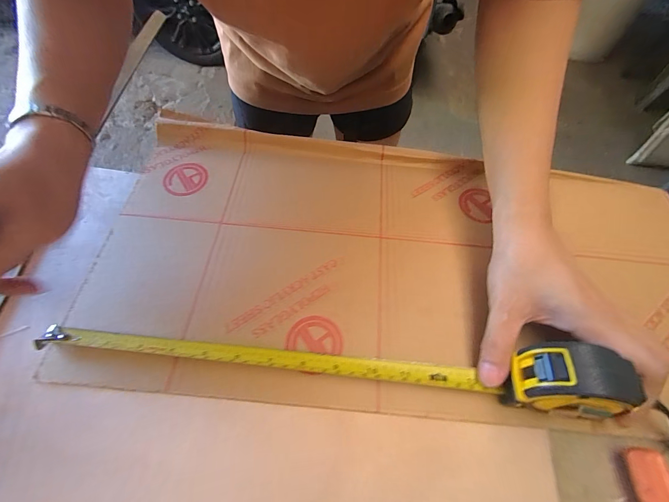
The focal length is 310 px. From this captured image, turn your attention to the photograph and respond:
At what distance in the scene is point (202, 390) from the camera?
0.761 feet

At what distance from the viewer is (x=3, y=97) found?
5.544ft

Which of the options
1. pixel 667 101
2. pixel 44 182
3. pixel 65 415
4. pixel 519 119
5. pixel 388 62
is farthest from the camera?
pixel 667 101

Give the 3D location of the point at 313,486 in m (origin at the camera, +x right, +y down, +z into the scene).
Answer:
(-0.014, 0.158, 0.208)

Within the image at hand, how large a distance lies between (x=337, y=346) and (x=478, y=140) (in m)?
1.61

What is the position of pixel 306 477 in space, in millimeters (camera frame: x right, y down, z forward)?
(-19, 154, 210)

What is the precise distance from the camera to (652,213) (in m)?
0.33

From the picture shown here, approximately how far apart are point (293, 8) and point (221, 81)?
1.66m

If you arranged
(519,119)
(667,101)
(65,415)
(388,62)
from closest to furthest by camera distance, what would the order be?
(65,415) < (519,119) < (388,62) < (667,101)

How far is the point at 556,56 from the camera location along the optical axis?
0.26m

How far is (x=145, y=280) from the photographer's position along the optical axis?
0.28 metres

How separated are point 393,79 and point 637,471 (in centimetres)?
50.3

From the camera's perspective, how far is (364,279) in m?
0.28

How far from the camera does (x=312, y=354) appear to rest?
0.24m

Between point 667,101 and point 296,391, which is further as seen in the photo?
point 667,101

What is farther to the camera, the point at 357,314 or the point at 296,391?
the point at 357,314

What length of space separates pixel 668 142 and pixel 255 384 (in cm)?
181.9

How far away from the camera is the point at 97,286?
0.887 ft

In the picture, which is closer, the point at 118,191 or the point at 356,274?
the point at 356,274

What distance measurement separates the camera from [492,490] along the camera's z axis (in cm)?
20.7

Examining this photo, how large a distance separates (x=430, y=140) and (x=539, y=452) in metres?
1.59

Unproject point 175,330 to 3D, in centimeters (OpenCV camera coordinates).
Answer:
(-13.0, 6.5, 25.2)

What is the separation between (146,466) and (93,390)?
0.233ft
